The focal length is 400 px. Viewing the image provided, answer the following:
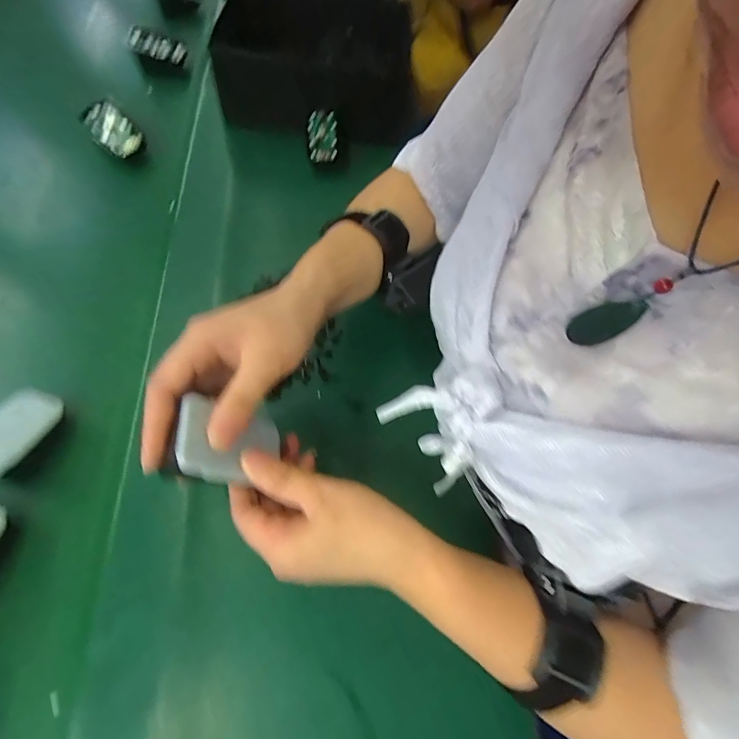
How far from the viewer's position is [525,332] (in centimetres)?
20.4

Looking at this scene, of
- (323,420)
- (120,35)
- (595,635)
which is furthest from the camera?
(120,35)

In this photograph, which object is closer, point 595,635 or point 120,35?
point 595,635

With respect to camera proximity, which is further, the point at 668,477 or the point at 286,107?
the point at 286,107

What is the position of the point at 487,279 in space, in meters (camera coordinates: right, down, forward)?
(0.065, -0.050, 0.220)

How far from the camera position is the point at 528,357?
0.202 meters

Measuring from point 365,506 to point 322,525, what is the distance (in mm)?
26

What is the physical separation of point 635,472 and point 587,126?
0.501 feet

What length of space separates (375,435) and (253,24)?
49.0 centimetres

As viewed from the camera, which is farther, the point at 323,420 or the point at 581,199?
the point at 323,420

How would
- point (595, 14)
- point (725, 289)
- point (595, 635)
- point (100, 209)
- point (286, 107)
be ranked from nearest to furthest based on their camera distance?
point (725, 289) → point (595, 14) → point (595, 635) → point (286, 107) → point (100, 209)

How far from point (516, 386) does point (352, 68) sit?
502 mm

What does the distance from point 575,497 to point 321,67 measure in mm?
563

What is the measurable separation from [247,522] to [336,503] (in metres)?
0.057

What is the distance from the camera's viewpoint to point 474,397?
0.679 feet

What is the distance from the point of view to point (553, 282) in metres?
0.196

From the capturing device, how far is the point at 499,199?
0.212 metres

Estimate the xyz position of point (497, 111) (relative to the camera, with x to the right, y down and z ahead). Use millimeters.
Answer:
(81, -163, 253)

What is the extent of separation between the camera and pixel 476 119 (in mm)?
270

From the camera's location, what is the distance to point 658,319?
0.532 ft

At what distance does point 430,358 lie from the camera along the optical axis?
38.1 cm

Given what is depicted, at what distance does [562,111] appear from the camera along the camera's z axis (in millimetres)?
191

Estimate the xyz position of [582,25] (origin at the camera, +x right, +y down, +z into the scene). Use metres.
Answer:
(0.094, -0.152, 0.177)
